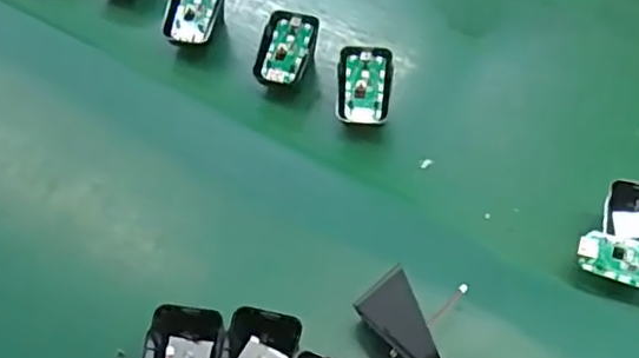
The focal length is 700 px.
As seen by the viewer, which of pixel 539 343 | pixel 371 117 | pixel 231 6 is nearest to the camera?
pixel 539 343

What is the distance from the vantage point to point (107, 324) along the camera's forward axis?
18.34 inches

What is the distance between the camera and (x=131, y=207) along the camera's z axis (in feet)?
1.74

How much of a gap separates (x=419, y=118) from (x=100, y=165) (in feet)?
0.83

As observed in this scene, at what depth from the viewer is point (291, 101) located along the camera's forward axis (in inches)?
24.23

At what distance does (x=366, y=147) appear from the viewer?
574 millimetres

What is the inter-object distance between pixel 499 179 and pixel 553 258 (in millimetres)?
82

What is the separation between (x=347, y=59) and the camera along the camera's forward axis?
0.58 meters

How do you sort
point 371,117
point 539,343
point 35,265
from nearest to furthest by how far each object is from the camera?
point 539,343
point 35,265
point 371,117

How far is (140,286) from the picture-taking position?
48.3 centimetres

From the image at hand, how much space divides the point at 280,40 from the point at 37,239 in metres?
0.25

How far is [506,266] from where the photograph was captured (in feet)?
1.58

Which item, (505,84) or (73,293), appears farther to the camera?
(505,84)

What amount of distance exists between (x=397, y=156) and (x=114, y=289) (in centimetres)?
23.4

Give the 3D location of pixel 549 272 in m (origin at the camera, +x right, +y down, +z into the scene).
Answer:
(0.163, 0.066, 0.476)

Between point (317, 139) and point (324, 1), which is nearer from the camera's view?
point (317, 139)

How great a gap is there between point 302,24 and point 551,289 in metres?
0.31

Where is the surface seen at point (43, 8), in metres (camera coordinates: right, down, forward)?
(-0.258, -0.159, 0.703)

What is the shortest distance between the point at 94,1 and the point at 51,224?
0.30m

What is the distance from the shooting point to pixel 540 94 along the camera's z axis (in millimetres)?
594

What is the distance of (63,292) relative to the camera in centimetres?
48.3

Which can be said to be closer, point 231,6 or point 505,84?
point 505,84

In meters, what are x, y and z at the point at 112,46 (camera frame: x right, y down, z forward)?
(-0.192, -0.123, 0.690)
